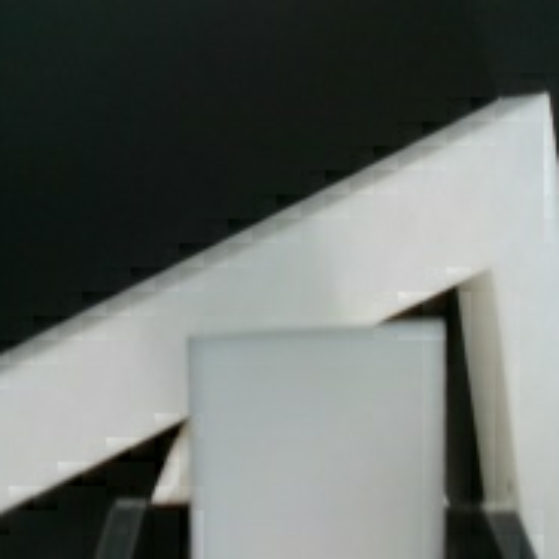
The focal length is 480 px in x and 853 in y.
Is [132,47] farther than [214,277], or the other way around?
[132,47]

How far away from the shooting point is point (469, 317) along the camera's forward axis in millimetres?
147

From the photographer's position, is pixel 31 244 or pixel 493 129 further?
pixel 31 244

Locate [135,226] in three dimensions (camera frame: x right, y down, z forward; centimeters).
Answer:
(-4.6, -0.9, 15.2)

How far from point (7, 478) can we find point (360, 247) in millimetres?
99

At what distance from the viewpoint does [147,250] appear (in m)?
0.15

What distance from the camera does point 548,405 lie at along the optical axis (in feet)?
0.42

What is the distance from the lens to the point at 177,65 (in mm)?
148

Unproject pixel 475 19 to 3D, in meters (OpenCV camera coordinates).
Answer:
(0.060, -0.045, 0.148)

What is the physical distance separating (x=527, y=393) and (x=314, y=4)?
8.7 cm

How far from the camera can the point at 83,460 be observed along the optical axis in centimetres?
12.8

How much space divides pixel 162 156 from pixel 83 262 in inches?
1.26

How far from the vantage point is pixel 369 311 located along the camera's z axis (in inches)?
4.92

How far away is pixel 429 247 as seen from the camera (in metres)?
0.12

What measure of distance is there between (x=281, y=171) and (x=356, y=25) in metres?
0.03

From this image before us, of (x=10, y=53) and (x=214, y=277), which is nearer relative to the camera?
(x=214, y=277)

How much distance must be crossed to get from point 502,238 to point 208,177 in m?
0.09

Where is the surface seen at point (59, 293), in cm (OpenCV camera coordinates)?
(-7.0, 0.2, 15.4)

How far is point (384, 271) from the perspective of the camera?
124mm

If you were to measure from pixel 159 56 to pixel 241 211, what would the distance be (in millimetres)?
36

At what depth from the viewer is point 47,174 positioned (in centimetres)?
15.1
